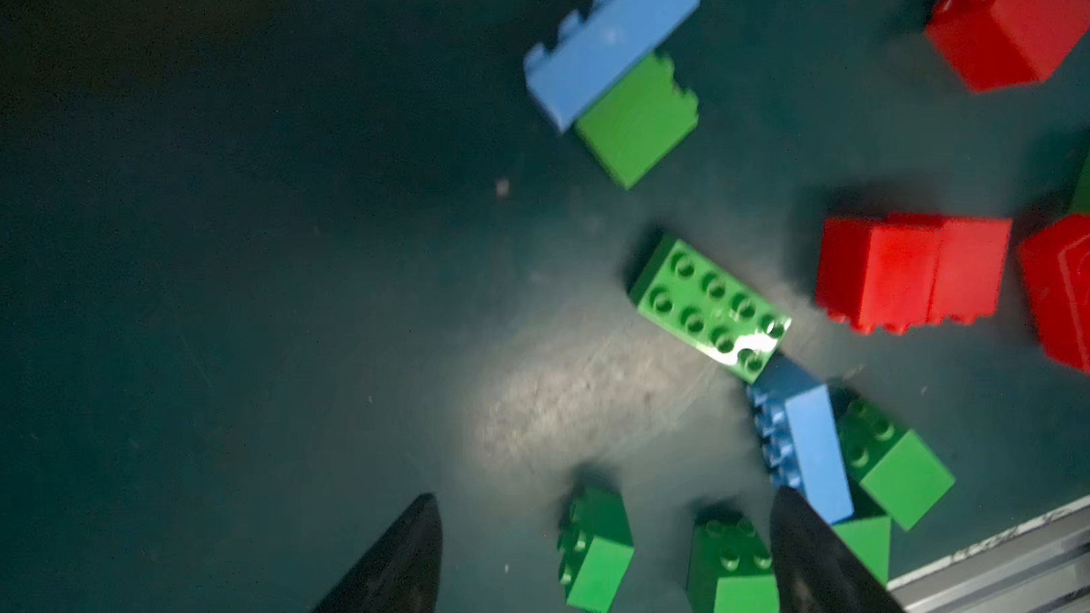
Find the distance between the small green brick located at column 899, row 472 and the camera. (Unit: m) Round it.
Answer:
0.20 metres
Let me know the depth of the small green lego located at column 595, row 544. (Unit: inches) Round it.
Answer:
7 inches
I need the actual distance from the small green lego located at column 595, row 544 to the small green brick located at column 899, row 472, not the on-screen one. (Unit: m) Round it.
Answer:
0.14 metres
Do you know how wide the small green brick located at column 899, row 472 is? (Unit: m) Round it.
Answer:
0.03 metres
